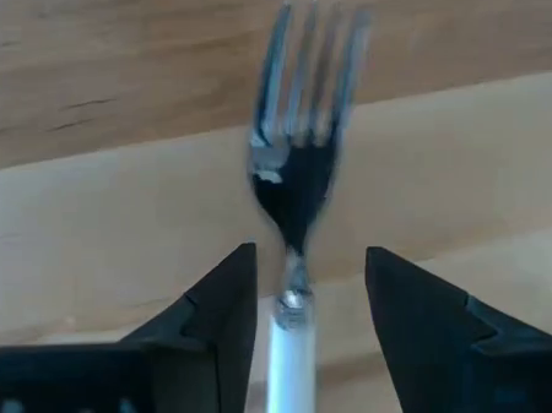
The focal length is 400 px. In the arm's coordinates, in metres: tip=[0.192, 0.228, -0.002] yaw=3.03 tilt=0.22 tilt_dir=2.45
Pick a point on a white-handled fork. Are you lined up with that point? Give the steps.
White-handled fork: at (296, 217)
Where the gripper would land: (318, 249)
Error right in the image ≈ -0.008 m
Error up in the image ≈ 0.013 m
Image right, in the arm's axes = (cos(yaw), sin(yaw)) = (cos(3.03), sin(3.03)) = (-0.994, 0.111)
Image up, in the arm's axes = (-sin(yaw), cos(yaw)) = (-0.111, -0.994)
Move = error right · image right + error up · image up = -0.008 · (-0.994, 0.111) + 0.013 · (-0.111, -0.994) = (0.007, -0.014) m
New position = tip + move = (0.192, 0.228) + (0.007, -0.014) = (0.199, 0.214) m
Distance to move = √(0.007² + (-0.014)²) = 0.016 m
Lined up (within 0.02 m)? 0.016 < 0.02, so yes
